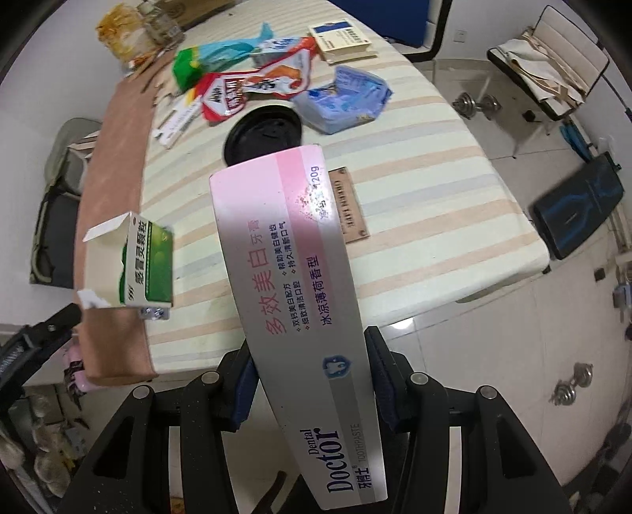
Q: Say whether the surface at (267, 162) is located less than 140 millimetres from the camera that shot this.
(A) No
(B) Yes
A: B
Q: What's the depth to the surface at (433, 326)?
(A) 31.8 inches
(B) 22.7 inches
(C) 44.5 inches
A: A
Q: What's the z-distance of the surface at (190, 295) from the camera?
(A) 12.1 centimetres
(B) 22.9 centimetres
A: B
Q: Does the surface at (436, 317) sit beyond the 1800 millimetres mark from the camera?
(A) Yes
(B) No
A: B
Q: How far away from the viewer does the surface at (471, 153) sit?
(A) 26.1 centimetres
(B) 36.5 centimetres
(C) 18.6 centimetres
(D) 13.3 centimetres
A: C
